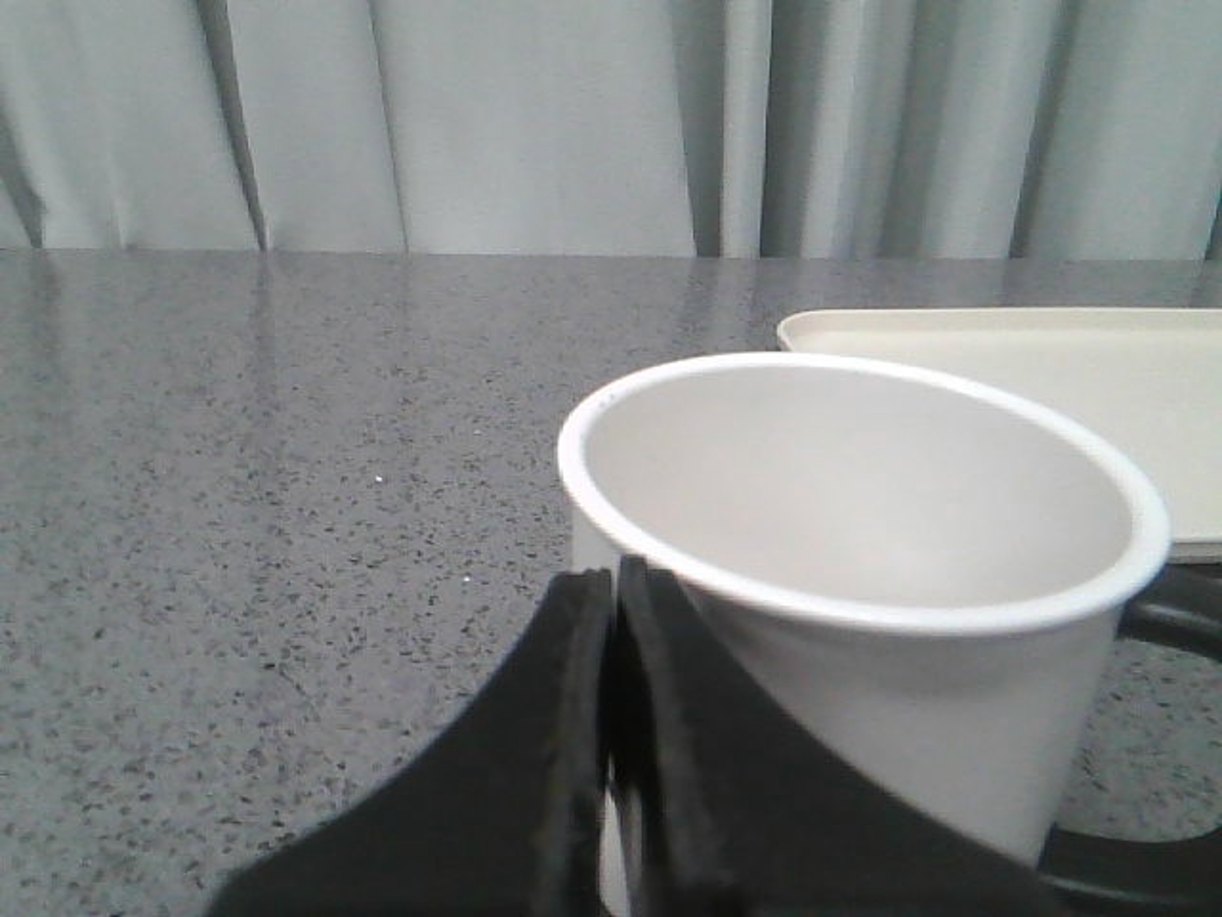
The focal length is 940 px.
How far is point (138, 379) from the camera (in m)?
0.393
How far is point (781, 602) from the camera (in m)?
0.117
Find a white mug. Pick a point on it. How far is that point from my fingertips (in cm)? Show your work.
Where the fingertips would meet: pixel (610, 688), depth ≈ 11.6 cm
White mug: pixel (913, 549), depth ≈ 19.4 cm
Forward = object depth - fingertip depth = 19.4 - 11.6 = 7.8 cm
Right of the fingertips ≈ 6.2 cm
Down from the fingertips ≈ -0.7 cm
Total distance = sqrt(forward^2 + right^2 + down^2) = sqrt(7.8^2 + 6.2^2 + (-0.7)^2) = 10.0 cm
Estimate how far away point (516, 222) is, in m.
0.581
